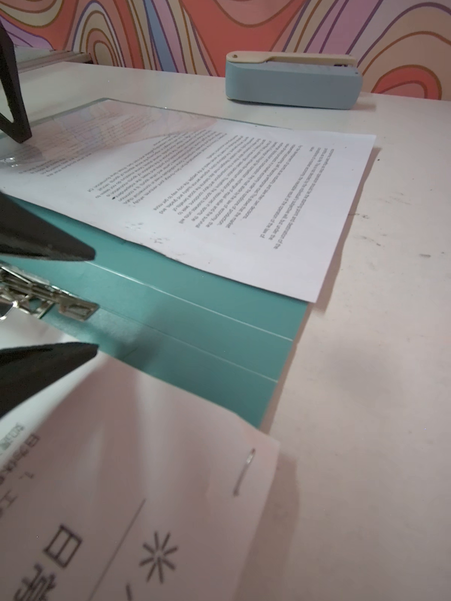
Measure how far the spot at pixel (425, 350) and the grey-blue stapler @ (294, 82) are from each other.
around 32.4 centimeters
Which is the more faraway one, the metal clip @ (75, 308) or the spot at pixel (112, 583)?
the metal clip @ (75, 308)
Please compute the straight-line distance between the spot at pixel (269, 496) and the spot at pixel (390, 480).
around 3.8 centimeters
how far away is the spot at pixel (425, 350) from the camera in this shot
around 11.2 centimeters
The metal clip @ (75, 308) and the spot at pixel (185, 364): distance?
around 5.7 centimeters
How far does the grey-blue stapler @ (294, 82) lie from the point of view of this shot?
around 28.7 centimeters
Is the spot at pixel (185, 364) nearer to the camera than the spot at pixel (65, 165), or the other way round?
the spot at pixel (185, 364)
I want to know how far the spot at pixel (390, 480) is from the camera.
around 8.3 centimeters
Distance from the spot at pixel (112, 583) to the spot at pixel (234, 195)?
around 19.6 centimeters
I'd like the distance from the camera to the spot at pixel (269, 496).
around 8.0 centimeters
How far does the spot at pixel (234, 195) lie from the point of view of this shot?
around 18.5 centimeters
